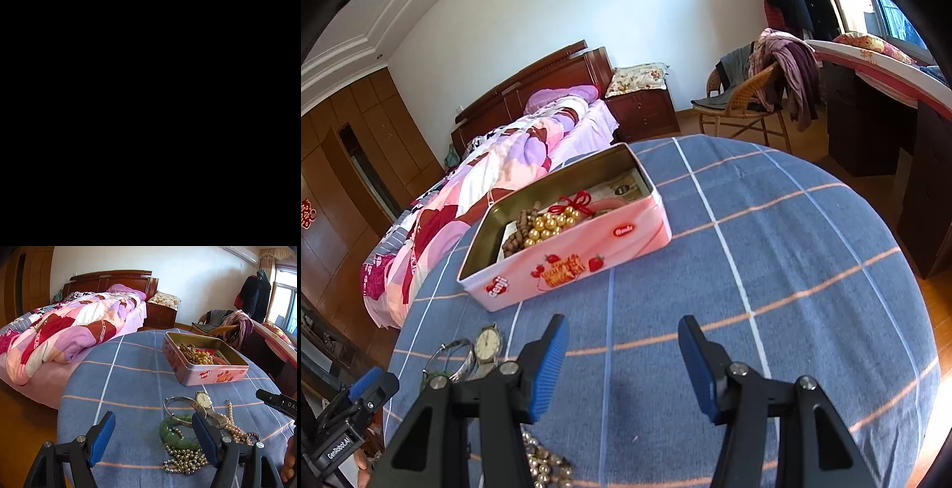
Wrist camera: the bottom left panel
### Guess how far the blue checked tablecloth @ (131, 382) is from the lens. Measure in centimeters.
Somewhere near 21.6cm.

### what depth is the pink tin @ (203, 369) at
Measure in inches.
Its depth is about 8.4in.

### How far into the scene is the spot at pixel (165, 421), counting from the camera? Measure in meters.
0.152m, roughly.

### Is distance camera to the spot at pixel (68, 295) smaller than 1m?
No.

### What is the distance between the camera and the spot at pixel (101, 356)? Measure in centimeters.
25.8cm from the camera.

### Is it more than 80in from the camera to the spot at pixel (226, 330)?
No.

